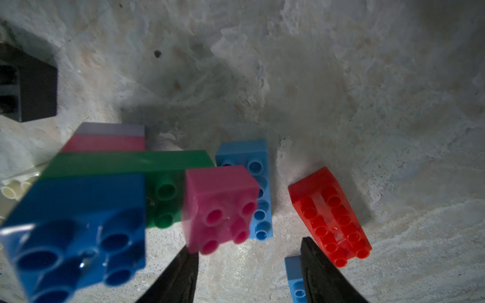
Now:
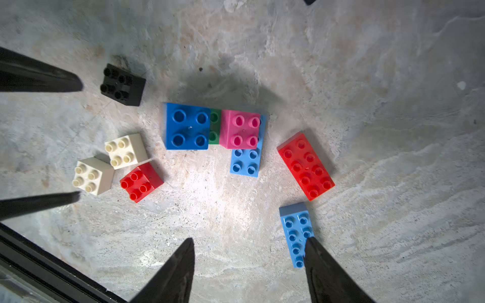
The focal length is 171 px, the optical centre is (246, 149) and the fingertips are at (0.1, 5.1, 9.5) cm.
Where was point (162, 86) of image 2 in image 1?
[90, 83]
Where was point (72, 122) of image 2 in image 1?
out of view
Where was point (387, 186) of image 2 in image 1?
[436, 238]
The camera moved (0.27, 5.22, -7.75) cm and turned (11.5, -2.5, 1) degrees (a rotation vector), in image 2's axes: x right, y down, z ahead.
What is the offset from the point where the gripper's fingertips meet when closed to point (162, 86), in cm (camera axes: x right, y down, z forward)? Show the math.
Same point in image 1: (90, 83)
Lens distortion: small
With the camera's turn undone = (90, 83) rotated by (-11.5, 2.5, -1) degrees = (110, 124)
Parallax in x = 110 − 162 = -52 px
Pixels from centre = 110 − 246 = -136 px
Depth = (focal length × move right − pixels from centre × move ahead) / parallax = (171 × 0.27 − (-136) × (-7.75)) / (-52) = (46.17 − 1054) / (-52) = -1007.83 / (-52) = 19.4 cm
Right of the camera ≈ -9.7 cm
Down from the camera ≈ -6.7 cm
Offset = (right, down, depth) − fingertips = (-9.7, -6.7, 19.4) − (0.1, 5.1, 9.5) = (-9.8, -11.8, 9.9) cm
Is that point where the fingertips would close? no
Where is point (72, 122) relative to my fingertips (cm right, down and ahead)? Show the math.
Same point in image 1: out of view, so can't triangulate
Estimated depth ≈ 20.9 cm
Right of the camera ≈ -21.5 cm
Down from the camera ≈ -3.0 cm
Offset = (right, down, depth) − fingertips = (-21.5, -3.0, 20.9) − (0.1, 5.1, 9.5) = (-21.6, -8.1, 11.4) cm
Is that point where the fingertips would close? no
